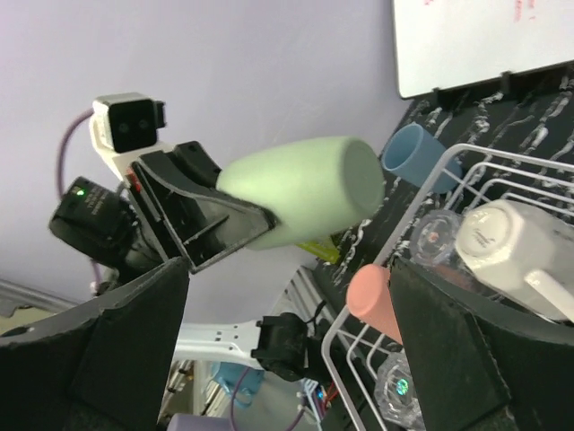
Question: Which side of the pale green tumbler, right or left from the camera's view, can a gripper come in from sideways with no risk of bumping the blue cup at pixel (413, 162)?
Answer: Left.

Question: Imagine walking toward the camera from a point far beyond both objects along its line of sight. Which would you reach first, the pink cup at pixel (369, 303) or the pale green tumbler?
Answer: The pink cup.

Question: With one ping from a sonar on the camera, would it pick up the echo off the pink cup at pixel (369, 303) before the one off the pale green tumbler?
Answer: No.

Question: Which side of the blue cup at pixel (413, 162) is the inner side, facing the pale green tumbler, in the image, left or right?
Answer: Left.

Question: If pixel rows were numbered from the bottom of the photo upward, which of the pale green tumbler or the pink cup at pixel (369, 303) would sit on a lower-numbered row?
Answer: The pink cup.

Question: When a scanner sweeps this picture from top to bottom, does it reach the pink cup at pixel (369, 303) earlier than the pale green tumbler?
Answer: No.

